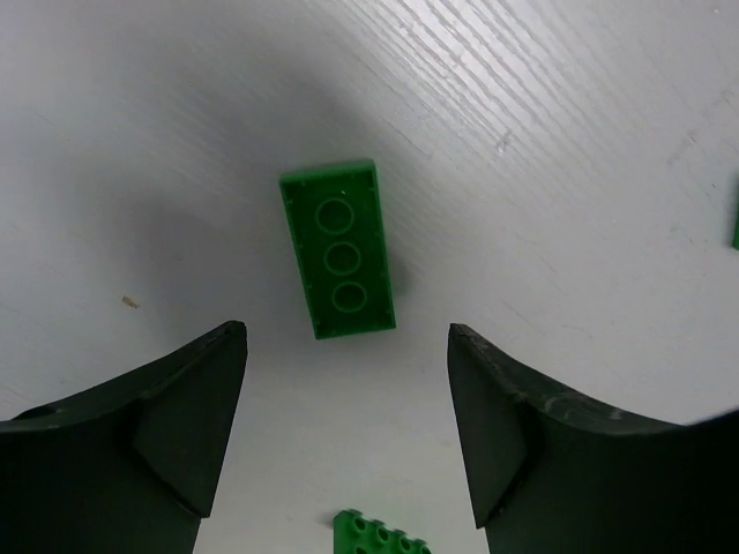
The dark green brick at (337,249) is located 3.0 cm from the end effector's fingertips.
